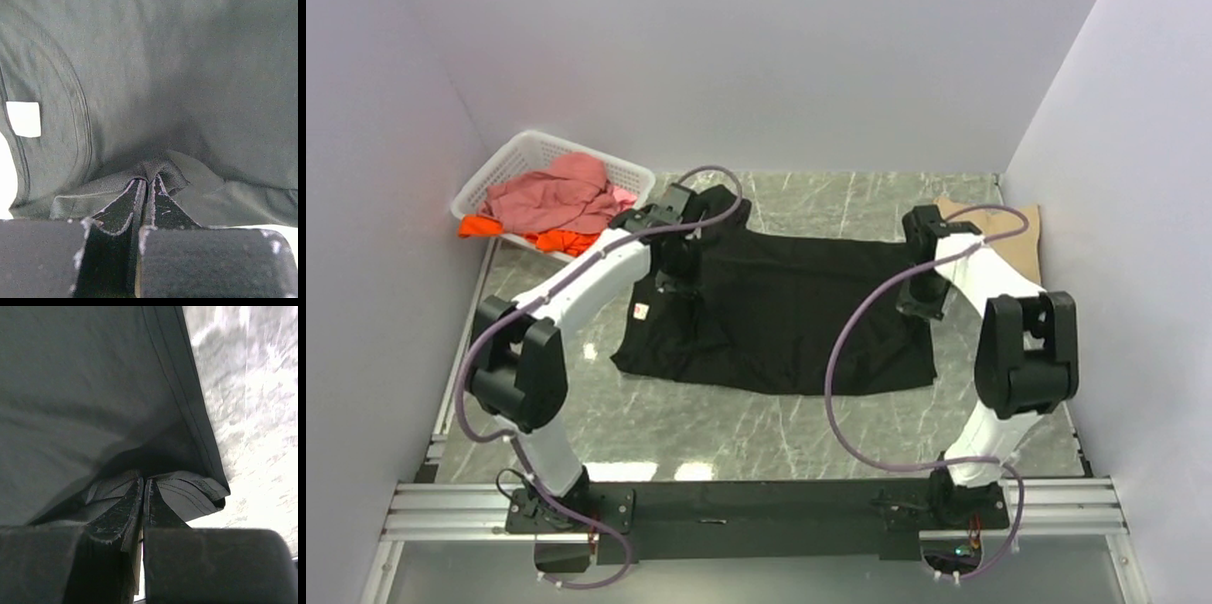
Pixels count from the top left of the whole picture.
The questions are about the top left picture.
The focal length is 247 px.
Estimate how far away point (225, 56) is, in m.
0.225
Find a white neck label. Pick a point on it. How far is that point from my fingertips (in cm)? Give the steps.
Where the fingertips would meet: at (149, 178), depth ≈ 14.9 cm
White neck label: at (24, 119), depth ≈ 23.0 cm
Forward = object depth − fingertip depth = 23.0 − 14.9 = 8.1 cm
Right of the fingertips ≈ -12.1 cm
Down from the fingertips ≈ -4.6 cm
Straight-line distance = √(forward² + right² + down²) = √(8.1² + (-12.1)² + (-4.6)²) = 15.3 cm
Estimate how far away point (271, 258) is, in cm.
3.0
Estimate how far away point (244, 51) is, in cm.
22.4
